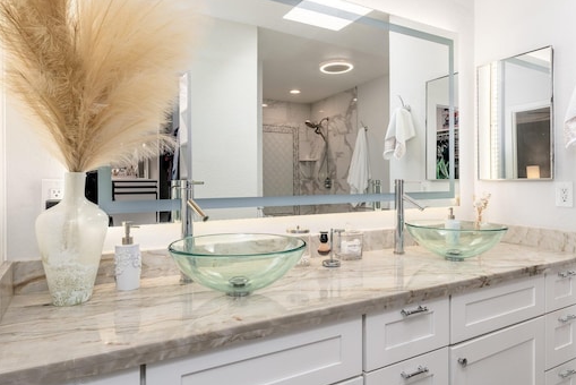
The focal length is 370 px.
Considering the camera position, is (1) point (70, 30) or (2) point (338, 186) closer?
(1) point (70, 30)

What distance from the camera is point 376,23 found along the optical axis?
172 centimetres

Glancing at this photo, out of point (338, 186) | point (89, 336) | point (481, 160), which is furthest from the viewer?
point (481, 160)

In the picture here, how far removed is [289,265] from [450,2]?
177cm

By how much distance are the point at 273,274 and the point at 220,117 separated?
2.14 ft

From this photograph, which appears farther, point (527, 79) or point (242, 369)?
point (527, 79)

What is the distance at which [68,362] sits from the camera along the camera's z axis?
0.70 meters

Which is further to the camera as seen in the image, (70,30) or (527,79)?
(527,79)

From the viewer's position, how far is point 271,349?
90cm

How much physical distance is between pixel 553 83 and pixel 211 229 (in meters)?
1.68

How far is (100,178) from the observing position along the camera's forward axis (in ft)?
4.03

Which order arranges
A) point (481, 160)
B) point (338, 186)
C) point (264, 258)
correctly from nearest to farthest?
point (264, 258) < point (338, 186) < point (481, 160)

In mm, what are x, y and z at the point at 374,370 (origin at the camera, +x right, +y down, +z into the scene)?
(242, 500, 1045)

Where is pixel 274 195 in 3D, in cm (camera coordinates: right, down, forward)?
(-5, 1, 152)

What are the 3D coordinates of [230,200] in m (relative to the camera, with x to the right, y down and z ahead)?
(-0.22, 0.03, 1.43)

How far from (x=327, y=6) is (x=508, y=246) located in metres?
1.43

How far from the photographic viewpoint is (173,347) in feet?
2.58

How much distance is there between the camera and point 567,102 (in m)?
1.63

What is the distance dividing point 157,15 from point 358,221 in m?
1.17

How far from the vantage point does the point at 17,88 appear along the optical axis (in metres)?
0.90

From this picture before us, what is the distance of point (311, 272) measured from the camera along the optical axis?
1337 millimetres

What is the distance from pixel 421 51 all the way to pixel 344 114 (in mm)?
623

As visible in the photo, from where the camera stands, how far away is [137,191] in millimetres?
1279
